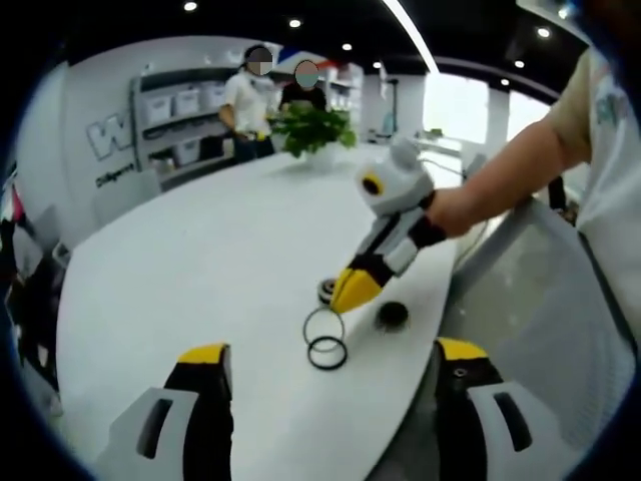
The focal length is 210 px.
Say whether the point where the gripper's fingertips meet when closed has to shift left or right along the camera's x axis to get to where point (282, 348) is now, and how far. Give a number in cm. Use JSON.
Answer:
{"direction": "left", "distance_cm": 5.7}

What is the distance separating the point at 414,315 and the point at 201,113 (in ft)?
7.67

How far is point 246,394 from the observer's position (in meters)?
0.17

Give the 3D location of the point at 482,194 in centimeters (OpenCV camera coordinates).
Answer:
(18.4, -6.2, 20.0)

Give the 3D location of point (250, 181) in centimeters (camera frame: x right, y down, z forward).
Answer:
(-31.8, -26.8, 81.2)

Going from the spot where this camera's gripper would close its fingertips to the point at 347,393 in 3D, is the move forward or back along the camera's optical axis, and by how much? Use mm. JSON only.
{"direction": "forward", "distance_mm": 67}

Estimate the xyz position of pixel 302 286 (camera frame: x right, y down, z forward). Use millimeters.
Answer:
(-38, 60, 318)

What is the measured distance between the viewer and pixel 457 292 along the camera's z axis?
0.32 meters

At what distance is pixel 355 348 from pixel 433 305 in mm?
135

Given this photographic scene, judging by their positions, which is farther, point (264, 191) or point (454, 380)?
point (264, 191)

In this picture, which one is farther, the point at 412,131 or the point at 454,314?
the point at 412,131

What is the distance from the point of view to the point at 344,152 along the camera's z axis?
135.0 centimetres

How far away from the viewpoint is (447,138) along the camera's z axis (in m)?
3.89

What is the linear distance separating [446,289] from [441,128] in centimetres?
448.8

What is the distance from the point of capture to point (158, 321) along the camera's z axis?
0.24 m

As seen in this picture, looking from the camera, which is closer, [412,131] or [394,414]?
[394,414]

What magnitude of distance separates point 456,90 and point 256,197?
5.27m

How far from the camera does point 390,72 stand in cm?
378.1

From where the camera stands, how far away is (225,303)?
0.28 metres

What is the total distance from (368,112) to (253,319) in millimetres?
5598

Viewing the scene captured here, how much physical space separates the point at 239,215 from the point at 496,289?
0.62m

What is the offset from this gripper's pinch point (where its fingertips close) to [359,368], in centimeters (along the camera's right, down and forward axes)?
(3.1, 7.6, 9.1)

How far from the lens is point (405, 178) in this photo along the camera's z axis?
0.20m

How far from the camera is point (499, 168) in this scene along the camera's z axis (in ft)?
0.61

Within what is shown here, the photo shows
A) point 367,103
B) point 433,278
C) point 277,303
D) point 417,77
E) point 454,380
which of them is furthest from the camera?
point 367,103

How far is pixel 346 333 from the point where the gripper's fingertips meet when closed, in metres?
0.14

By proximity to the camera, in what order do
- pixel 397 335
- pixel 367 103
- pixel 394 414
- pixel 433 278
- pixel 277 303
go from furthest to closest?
pixel 367 103
pixel 433 278
pixel 277 303
pixel 397 335
pixel 394 414
